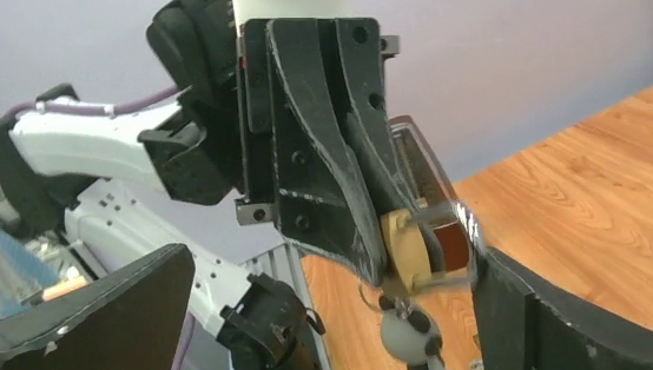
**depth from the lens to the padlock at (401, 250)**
6.8 in.

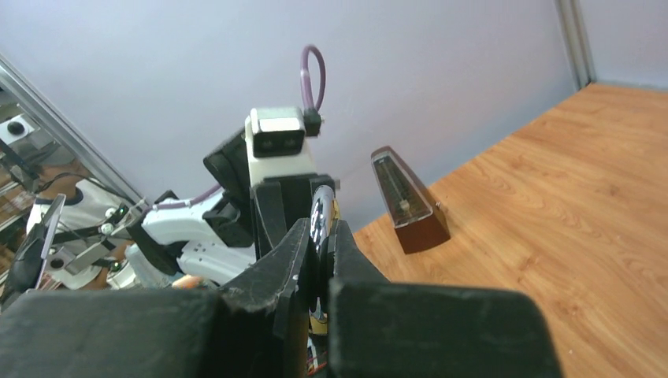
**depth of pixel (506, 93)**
31.4 in.

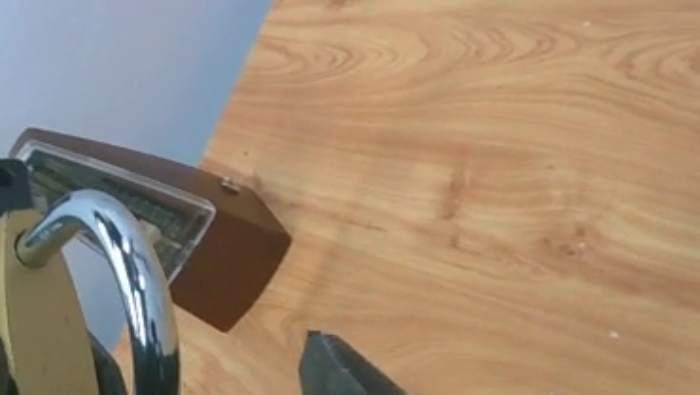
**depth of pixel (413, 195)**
21.1 in.

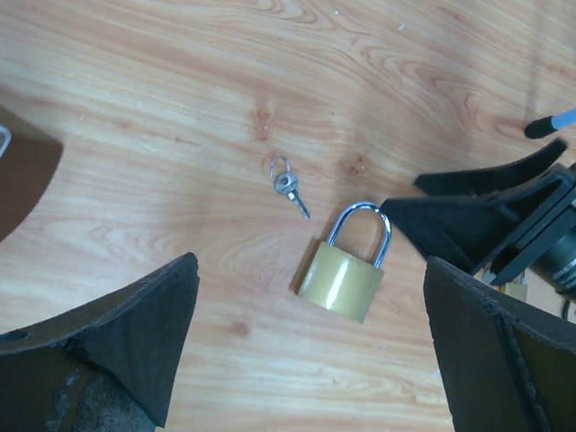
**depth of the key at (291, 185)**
12.8 in.

